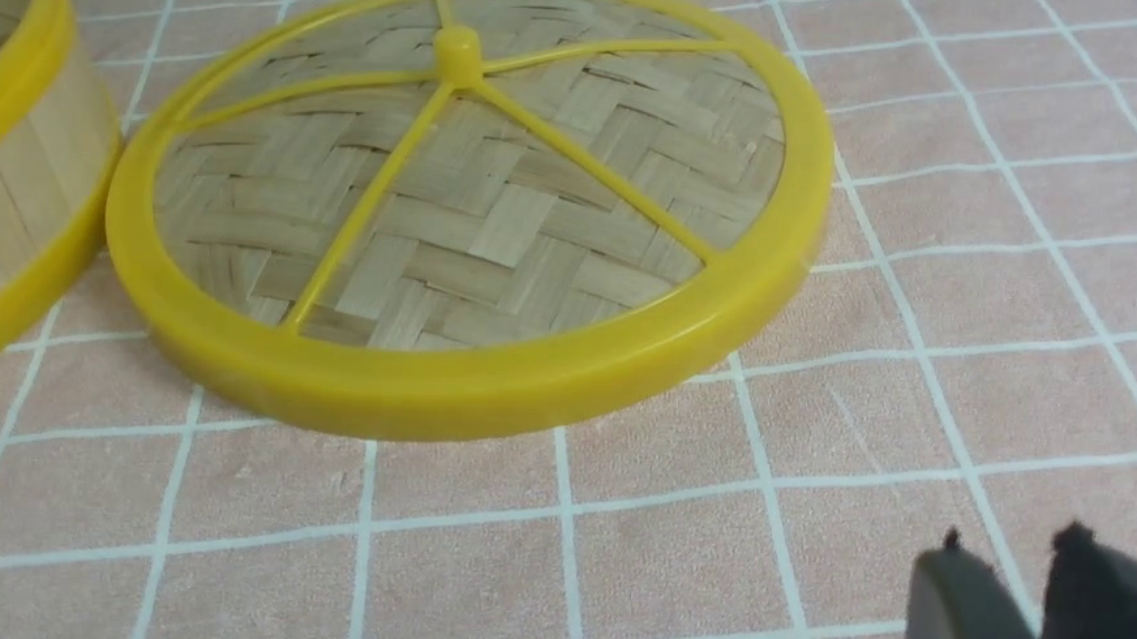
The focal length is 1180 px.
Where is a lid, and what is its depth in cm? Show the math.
Position in the image: (472, 198)
Opposite edges: (110, 232), (829, 185)
Span in the image = sqrt((829 - 110)**2 + (232 - 185)**2) = 721 px
Real span ~ 21.3 cm
Distance from the camera = focal length * real span / span in the image = 1180 * 21.3 / 721 = 34.9 cm
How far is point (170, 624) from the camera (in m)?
0.273
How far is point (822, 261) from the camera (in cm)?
34.3
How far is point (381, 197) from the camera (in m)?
0.338
